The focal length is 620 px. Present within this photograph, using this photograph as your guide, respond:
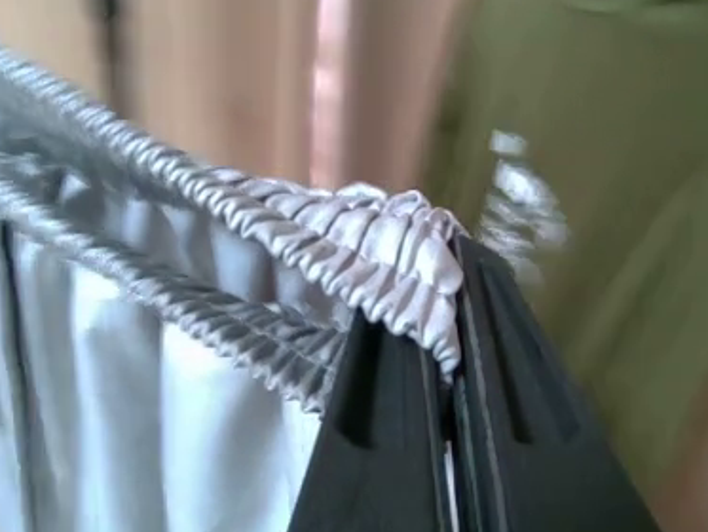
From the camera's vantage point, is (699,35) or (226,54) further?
(226,54)

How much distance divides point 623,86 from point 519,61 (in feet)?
0.462

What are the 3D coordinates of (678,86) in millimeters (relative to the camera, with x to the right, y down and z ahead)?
(140, -77, 259)

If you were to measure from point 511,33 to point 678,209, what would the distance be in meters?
0.241

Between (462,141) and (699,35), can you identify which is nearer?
(699,35)

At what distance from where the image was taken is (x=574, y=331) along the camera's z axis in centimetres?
35.3

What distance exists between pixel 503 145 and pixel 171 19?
0.546 metres

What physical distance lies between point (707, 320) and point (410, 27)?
0.534 metres

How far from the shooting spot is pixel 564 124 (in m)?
0.366

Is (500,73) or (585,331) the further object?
(500,73)

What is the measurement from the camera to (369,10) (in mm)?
674

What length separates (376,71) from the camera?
71.5 centimetres

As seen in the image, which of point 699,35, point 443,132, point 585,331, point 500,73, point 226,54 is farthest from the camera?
point 226,54

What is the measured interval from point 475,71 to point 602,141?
0.222 m

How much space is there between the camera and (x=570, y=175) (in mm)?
358

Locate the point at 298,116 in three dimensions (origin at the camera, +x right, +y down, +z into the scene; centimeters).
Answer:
(-6.7, -18.4, 77.7)

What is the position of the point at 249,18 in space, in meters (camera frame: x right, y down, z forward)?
(-0.133, -0.320, 0.815)

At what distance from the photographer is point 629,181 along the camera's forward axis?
0.297 m

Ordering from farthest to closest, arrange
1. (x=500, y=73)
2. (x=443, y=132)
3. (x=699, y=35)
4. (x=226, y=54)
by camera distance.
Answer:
1. (x=226, y=54)
2. (x=443, y=132)
3. (x=500, y=73)
4. (x=699, y=35)

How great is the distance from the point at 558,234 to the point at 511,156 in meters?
0.096

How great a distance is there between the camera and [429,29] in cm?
69.0

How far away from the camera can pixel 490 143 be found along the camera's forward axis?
1.602 ft

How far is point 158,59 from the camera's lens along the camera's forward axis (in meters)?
0.878
